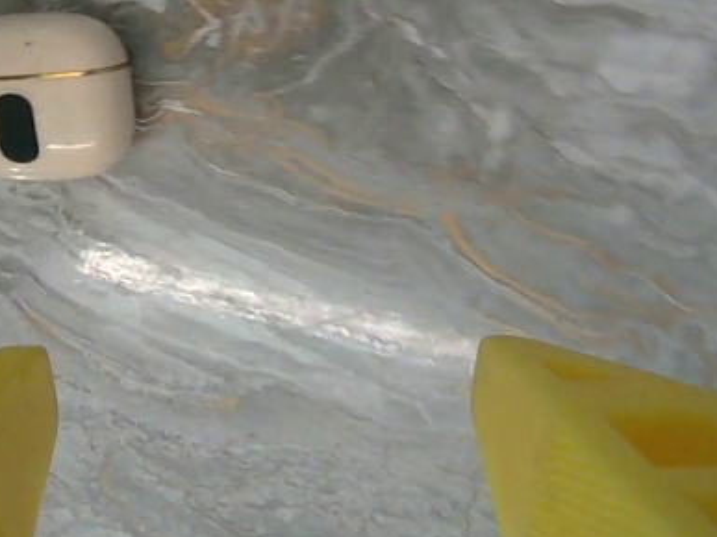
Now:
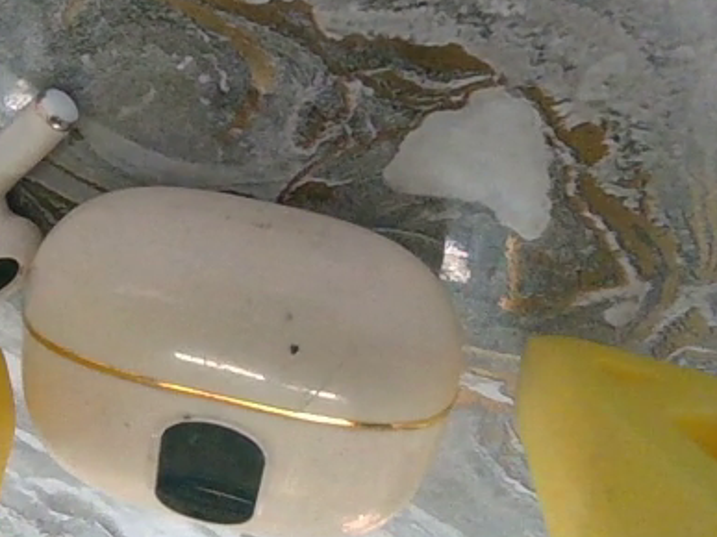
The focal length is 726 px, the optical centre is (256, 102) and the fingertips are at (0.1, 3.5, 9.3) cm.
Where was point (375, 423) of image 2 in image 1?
[69, 71]
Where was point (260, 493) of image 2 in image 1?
[36, 131]
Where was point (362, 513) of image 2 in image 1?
[81, 133]
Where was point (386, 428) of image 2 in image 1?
[76, 75]
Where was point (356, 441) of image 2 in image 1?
[65, 84]
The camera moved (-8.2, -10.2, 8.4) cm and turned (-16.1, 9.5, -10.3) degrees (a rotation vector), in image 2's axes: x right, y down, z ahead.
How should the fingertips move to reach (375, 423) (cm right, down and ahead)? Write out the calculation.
Match in image 1: (69, 71)
Lens distortion: small
Without the rotation = (69, 71) rotated by (16.1, -9.5, 10.3) degrees = (-53, -200)
Disparity in y = -200 - 423 = -623 px
Pixels from centre = -200 - 102 = -302 px
Depth = (focal length × move down - pixels from centre × move ahead) / disparity = (726 × (-10.2) - (-302) × 8.4) / (-623) = (-7405.2 - (-2536.8)) / (-623) = -4868.4 / (-623) = 7.8 cm
Right of the camera = (x - centre x) × depth / focal length = (375 - 256) × 7.8 / 726 = 1.3 cm
Down from the camera = (y - centre y) × depth / focal length = (423 - 102) × 7.8 / 726 = 3.4 cm
Offset = (right, down, depth) - fingertips = (1.3, 3.4, 7.8) - (0.1, 3.5, 9.3) = (1.2, -0.1, -1.5) cm
Would closing now pinch that exact spot? yes
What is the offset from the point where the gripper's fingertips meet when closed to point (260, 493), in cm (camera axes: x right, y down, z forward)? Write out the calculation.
Match in image 1: (36, 131)
Lens distortion: small
Without the rotation = (36, 131) rotated by (16.1, -9.5, 10.3) degrees = (-98, -138)
Disparity in y = -138 - 493 = -631 px
Pixels from centre = -138 - 102 = -240 px
Depth = (focal length × move down - pixels from centre × move ahead) / disparity = (726 × (-10.2) - (-240) × 8.4) / (-631) = (-7405.2 - (-2016)) / (-631) = -5389.2 / (-631) = 8.5 cm
Right of the camera = (x - centre x) × depth / focal length = (260 - 256) × 8.5 / 726 = 0.0 cm
Down from the camera = (y - centre y) × depth / focal length = (493 - 102) × 8.5 / 726 = 4.6 cm
Offset = (right, down, depth) - fingertips = (0.0, 4.6, 8.5) - (0.1, 3.5, 9.3) = (-0.1, 1.1, -0.8) cm
Would closing now pinch that exact spot? yes
